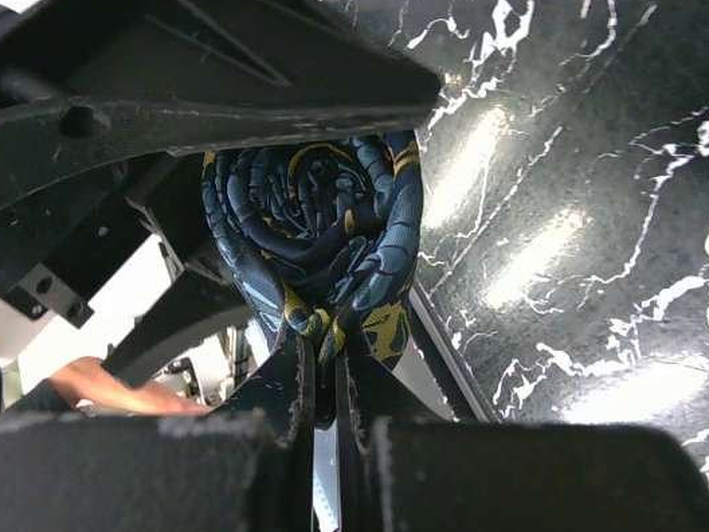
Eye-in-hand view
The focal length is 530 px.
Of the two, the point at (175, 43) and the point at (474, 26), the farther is the point at (474, 26).
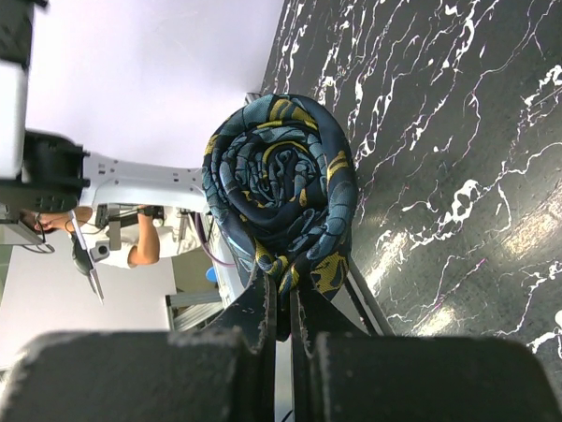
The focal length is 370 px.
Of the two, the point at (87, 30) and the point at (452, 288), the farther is the point at (87, 30).
